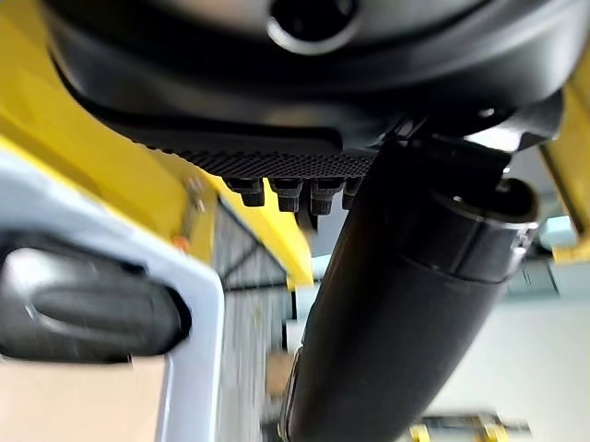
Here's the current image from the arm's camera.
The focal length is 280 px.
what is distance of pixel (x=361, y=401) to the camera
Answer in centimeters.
8.8 cm.
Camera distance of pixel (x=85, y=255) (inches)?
Pixel (x=85, y=255) sits about 14.9 in away.
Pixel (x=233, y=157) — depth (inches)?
It's 3.0 in away.
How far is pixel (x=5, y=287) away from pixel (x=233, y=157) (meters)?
I get 0.406 m.
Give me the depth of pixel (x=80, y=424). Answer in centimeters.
About 33.9 cm from the camera.
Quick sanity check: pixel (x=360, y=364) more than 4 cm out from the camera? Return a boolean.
True
